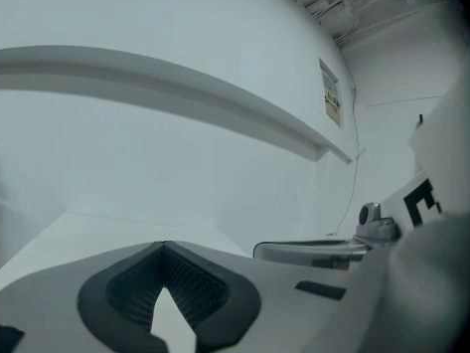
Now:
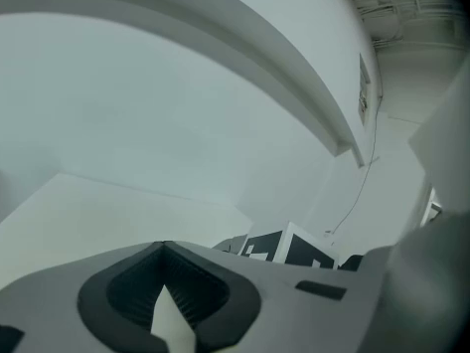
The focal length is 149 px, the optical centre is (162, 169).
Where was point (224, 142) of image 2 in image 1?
[190, 175]
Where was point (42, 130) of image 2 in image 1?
[50, 181]
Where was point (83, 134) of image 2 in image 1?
[81, 182]
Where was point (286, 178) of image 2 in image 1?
[262, 194]
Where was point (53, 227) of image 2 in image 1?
[61, 246]
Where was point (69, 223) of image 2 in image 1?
[72, 244]
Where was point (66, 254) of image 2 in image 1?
[69, 261]
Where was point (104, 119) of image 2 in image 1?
[95, 170]
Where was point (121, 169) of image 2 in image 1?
[111, 206]
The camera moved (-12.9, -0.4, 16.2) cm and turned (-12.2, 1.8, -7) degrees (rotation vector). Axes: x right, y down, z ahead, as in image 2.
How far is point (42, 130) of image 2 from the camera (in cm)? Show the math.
Same point in image 1: (50, 181)
Lens distortion: too large to triangulate
Depth ≈ 44.0 cm
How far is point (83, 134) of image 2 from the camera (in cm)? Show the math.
Same point in image 1: (81, 182)
Lens distortion: too large to triangulate
Depth ≈ 47.6 cm
